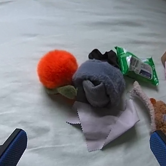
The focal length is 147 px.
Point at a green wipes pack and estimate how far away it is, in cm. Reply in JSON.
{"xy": [139, 67], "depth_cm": 29.3}
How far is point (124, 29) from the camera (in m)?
0.385
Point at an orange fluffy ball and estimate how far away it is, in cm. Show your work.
Location: (57, 70)
Endpoints: (37, 74), (77, 62)
Size in the image = sqrt((77 - 37)**2 + (74 - 62)**2) = 42 px
Physical size ~ 7.2 cm
Depth = focal length * physical size / size in the image = 147 * 7.2 / 42 = 25.2 cm
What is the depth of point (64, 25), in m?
0.354
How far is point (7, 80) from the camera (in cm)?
26.6
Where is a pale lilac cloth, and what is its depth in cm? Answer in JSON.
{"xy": [108, 125], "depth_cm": 24.4}
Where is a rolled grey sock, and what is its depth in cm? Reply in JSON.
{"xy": [100, 85], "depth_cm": 21.6}
